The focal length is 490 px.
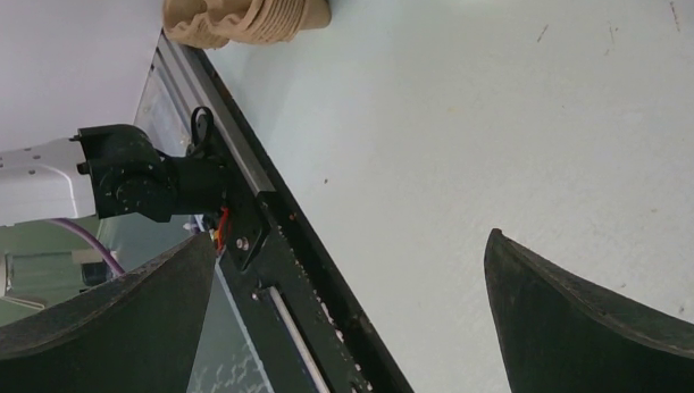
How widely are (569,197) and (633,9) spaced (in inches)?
3.97

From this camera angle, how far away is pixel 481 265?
0.310 metres

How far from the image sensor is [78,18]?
656mm

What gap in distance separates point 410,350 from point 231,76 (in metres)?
0.370

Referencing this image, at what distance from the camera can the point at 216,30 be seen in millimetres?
412

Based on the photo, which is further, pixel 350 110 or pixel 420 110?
pixel 350 110

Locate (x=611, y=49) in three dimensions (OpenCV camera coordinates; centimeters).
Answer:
(13.8, -7.7, 25.1)

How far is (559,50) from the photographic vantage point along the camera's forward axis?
272 mm

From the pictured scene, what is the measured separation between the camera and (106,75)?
2.401ft

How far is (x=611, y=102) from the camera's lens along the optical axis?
251 millimetres

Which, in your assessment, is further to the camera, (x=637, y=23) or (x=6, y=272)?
(x=6, y=272)

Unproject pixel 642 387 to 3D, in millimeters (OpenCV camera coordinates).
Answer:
(42, 27, 69)

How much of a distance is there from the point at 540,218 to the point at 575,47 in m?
0.097

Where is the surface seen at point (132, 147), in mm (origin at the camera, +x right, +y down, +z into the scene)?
(-205, -47, 467)

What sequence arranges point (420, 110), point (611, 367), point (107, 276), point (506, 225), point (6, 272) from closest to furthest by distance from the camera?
point (611, 367)
point (506, 225)
point (420, 110)
point (6, 272)
point (107, 276)

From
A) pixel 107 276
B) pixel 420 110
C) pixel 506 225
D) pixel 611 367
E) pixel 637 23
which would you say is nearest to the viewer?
pixel 611 367

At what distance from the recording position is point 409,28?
14.04 inches

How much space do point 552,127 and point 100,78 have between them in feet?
2.230

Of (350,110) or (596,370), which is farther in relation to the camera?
(350,110)

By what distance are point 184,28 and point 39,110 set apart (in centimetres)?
39.6

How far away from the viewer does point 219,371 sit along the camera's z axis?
56.4cm

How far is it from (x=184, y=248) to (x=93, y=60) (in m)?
0.696

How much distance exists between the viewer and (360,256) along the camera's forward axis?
0.395 m
